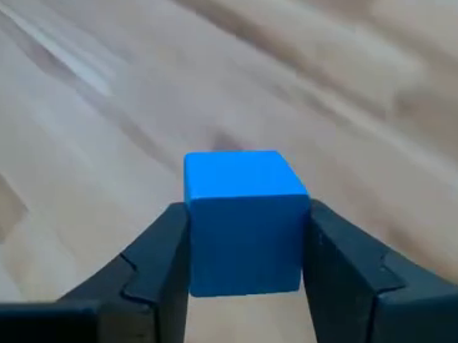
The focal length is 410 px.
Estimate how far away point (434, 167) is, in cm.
20.9
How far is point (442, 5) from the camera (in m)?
0.235
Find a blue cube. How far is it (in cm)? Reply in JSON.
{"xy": [243, 218], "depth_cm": 9.9}
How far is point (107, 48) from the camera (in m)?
0.306
